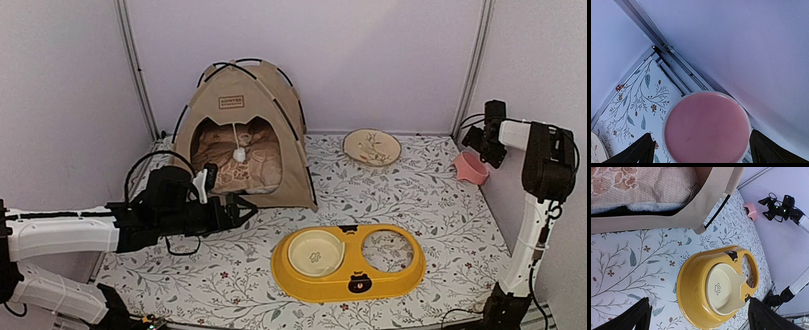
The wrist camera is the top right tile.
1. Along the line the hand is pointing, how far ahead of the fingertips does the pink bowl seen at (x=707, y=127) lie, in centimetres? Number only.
4.4
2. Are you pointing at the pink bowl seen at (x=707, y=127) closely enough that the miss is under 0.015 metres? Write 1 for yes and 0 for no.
0
